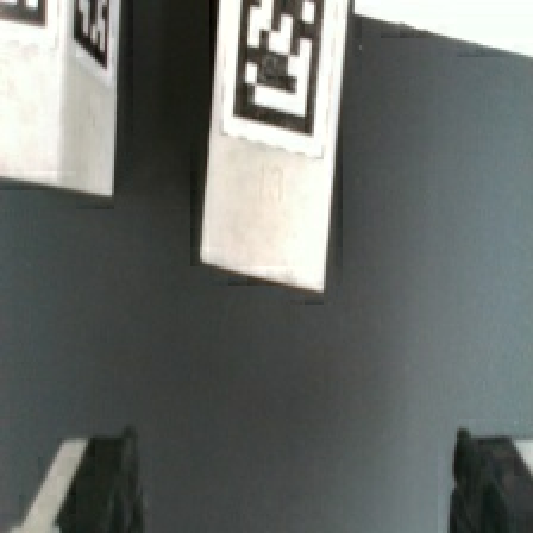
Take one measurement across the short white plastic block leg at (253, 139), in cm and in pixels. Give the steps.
Physical size ≈ 2.9 cm
Edges: (210, 136), (333, 145)
Size in the image = √((333 − 210)² + (145 − 136)²) = 123 px
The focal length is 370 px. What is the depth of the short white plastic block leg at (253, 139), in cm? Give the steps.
Distance from the camera = focal length × physical size / size in the image = 370 × 2.9 / 123 = 8.7 cm
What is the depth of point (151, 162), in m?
0.12
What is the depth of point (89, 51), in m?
0.10
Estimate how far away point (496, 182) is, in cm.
11.9
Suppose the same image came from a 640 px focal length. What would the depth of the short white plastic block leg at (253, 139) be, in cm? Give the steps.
Distance from the camera = focal length × physical size / size in the image = 640 × 2.9 / 123 = 15.1 cm
